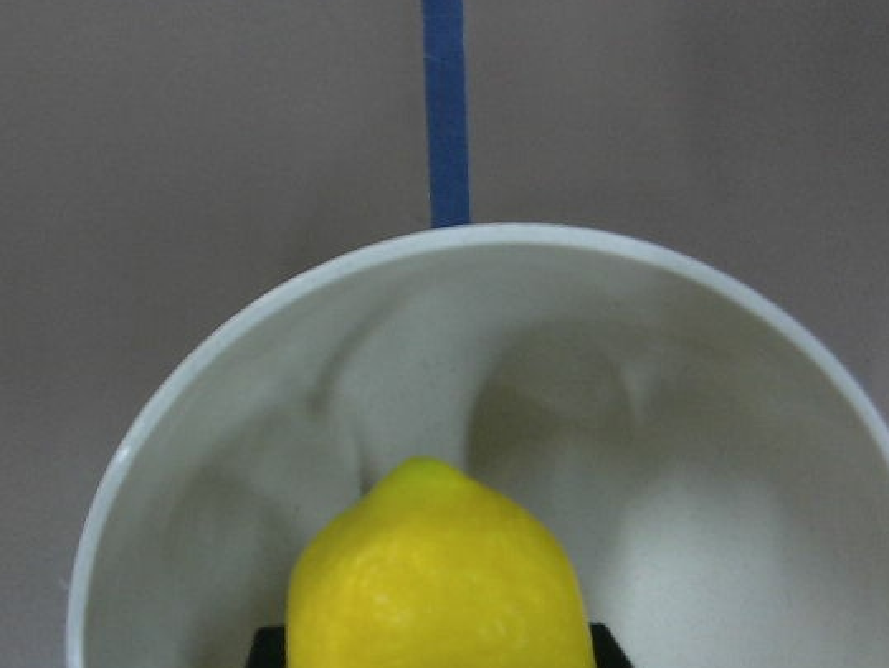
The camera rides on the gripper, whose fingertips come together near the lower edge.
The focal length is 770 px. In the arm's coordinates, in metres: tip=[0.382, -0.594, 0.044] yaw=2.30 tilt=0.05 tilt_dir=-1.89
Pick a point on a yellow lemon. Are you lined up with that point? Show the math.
Yellow lemon: at (442, 657)
Going straight down, the gripper lands at: (430, 665)
Error right in the image ≈ 0.001 m
Error up in the image ≈ 0.016 m
Image right, in the arm's axes = (cos(yaw), sin(yaw)) = (cos(2.30), sin(2.30)) = (-0.666, 0.746)
Image up, in the arm's axes = (-sin(yaw), cos(yaw)) = (-0.746, -0.666)
Move = error right × image right + error up × image up = 0.001 × (-0.666, 0.746) + 0.016 × (-0.746, -0.666) = (-0.013, -0.010) m
Goal = tip + move = (0.382, -0.594) + (-0.013, -0.010) = (0.369, -0.604) m
Distance to move = √((-0.013)² + (-0.010)²) = 0.016 m
Lined up (within 0.02 m)? 0.016 < 0.02, so yes
